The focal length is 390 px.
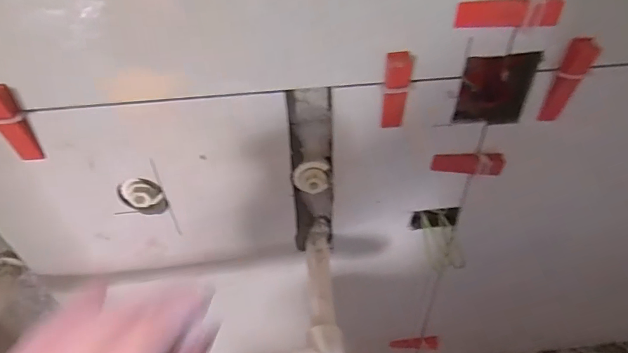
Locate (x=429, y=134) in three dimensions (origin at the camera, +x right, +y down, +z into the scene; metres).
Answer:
(0.116, -0.042, 0.390)

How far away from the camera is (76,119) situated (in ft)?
1.12

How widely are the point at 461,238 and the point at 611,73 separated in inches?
20.26

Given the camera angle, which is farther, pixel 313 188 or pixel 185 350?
pixel 313 188

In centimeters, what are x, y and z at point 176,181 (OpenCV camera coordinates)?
(-14.0, 0.5, 39.6)

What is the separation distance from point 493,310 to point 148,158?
73.4 centimetres

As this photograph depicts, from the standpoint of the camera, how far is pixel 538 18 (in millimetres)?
300

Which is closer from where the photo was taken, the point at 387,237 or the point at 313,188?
the point at 313,188

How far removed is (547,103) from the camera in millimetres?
376

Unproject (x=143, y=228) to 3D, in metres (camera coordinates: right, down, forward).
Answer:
(-0.188, 0.058, 0.430)

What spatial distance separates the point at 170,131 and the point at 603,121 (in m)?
1.02

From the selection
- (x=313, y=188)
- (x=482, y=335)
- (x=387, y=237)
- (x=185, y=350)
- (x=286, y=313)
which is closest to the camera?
(x=185, y=350)

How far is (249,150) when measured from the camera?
0.38 meters

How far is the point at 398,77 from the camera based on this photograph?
328 mm

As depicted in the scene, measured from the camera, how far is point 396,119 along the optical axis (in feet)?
1.21

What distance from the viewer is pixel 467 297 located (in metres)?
0.83

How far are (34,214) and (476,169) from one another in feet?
1.52

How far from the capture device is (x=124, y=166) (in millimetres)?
380

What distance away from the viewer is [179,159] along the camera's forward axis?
379mm

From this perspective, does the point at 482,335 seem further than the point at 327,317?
Yes

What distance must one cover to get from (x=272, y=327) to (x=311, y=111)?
34.9 centimetres

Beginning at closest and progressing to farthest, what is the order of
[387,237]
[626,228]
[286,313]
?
[387,237]
[286,313]
[626,228]

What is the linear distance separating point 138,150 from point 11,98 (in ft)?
0.34
